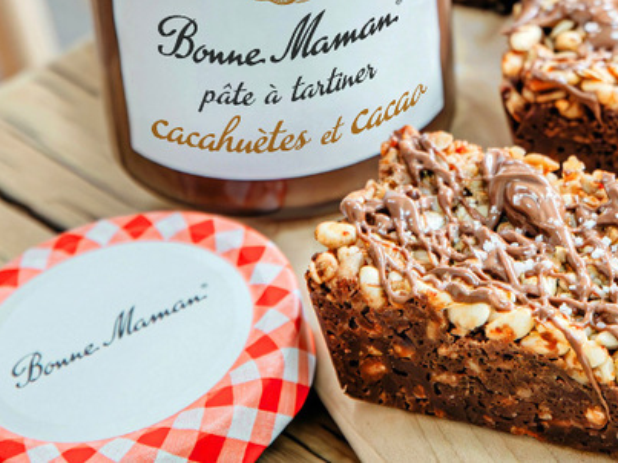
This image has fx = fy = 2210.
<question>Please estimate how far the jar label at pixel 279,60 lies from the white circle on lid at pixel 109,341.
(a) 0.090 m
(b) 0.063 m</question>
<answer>(b)</answer>
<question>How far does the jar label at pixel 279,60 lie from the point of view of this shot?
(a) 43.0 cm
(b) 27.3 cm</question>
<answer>(a)</answer>
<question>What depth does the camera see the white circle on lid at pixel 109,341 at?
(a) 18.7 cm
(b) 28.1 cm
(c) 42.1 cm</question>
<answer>(c)</answer>
